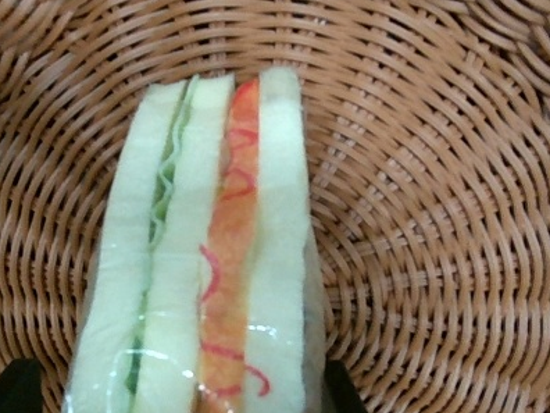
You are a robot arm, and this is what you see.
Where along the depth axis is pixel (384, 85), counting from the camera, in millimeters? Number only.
174
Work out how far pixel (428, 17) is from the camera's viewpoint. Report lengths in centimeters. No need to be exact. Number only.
17
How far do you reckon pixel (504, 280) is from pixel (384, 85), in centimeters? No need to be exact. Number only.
8
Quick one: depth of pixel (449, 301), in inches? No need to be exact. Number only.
7
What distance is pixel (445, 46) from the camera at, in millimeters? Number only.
172
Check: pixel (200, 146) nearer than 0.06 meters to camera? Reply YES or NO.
NO.
